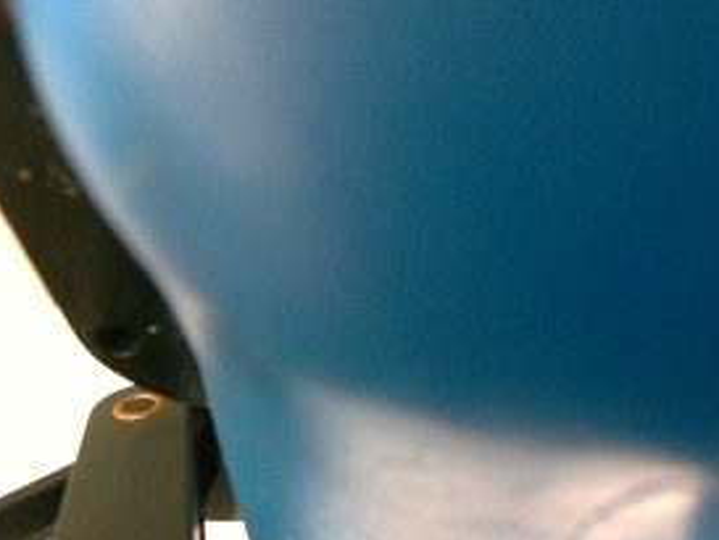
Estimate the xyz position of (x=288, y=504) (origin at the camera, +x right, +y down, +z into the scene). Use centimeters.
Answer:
(-0.9, 3.1, 7.6)

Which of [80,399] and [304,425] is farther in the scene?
[80,399]

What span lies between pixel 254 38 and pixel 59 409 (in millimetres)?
296

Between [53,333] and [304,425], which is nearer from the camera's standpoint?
[304,425]

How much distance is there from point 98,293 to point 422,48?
0.044 meters

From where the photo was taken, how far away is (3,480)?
0.861ft

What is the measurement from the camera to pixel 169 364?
0.072 m

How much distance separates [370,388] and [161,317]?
0.084 ft

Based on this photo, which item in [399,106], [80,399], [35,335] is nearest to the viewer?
[399,106]

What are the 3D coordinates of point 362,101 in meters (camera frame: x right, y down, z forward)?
(0.000, -0.012, 0.042)

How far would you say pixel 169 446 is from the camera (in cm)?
7.7

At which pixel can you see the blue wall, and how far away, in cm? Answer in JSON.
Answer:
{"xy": [554, 217], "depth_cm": 4.5}

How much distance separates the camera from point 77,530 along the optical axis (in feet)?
0.212

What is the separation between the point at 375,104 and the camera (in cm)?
4.2

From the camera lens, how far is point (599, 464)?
6.1 centimetres

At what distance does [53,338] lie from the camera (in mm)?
315

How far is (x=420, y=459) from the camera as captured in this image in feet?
0.209
